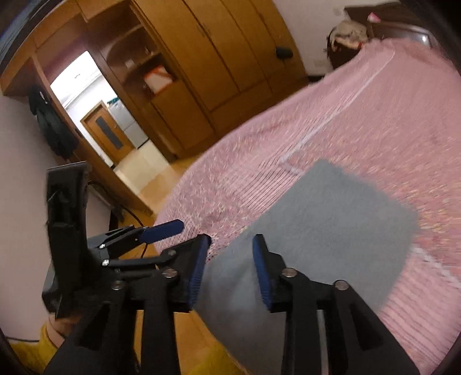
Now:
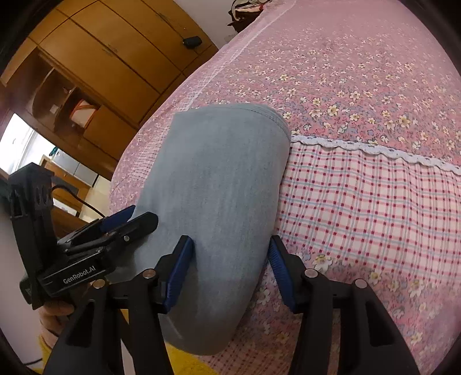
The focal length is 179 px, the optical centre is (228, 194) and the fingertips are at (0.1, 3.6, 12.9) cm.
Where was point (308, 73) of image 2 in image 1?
[423, 172]
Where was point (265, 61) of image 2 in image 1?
[383, 129]
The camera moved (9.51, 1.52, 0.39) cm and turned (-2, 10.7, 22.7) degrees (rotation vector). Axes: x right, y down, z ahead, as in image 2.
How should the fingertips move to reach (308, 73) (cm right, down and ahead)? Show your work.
In image 1: (423, 172)
Lens distortion: too large to triangulate
Depth: about 14.5 cm
Right of the camera: about 8.6 cm
Down from the camera: about -12.9 cm
Offset = (right, down, depth) - fingertips = (8.6, -12.9, 14.5) - (0.1, 3.6, 12.9) = (8.5, -16.5, 1.6) cm
Between the fingers? no
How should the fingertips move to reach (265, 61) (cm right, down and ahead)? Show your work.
In image 1: (383, 129)
Lens distortion: too large to triangulate
Depth: about 21.2 cm
Right of the camera: about 5.7 cm
Down from the camera: about -20.2 cm
Offset = (right, down, depth) - fingertips = (5.7, -20.2, 21.2) - (0.1, 3.6, 12.9) = (5.6, -23.8, 8.3) cm
Between the fingers? no
